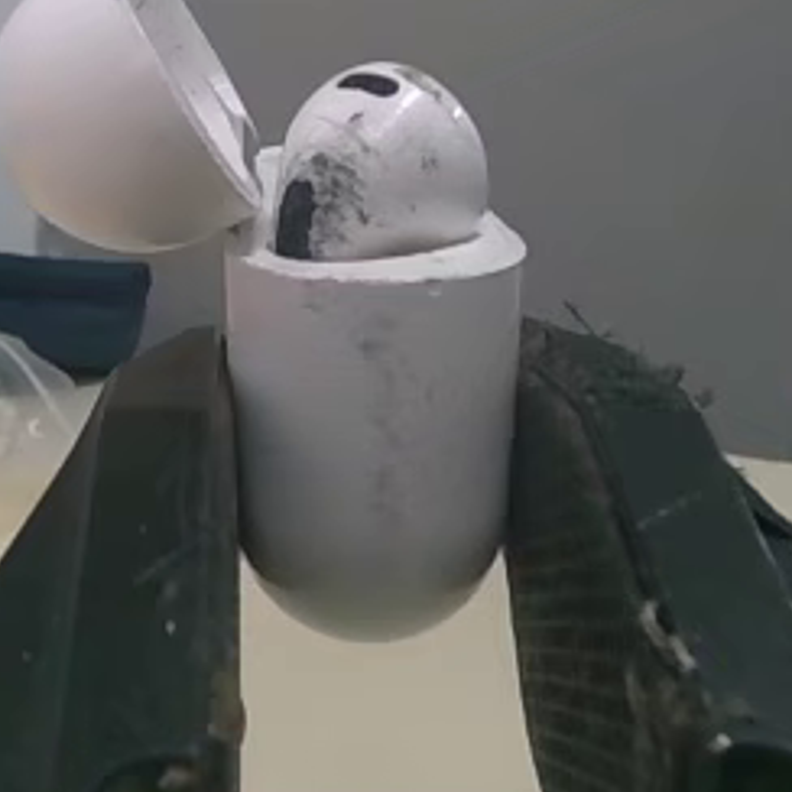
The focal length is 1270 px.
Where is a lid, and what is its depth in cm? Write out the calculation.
Position in the image: (118, 118)
Edge pixels: (11, 168), (216, 56)
Apparent span = sqrt((216 - 11)^2 + (168 - 56)^2) = 234 px
Physical span ≈ 1.6 cm
Distance from the camera = focal length * physical span / apparent span = 1270 * 1.6 / 234 = 8.7 cm
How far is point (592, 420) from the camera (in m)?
0.076
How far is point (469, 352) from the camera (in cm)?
8.0
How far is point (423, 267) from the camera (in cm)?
7.9
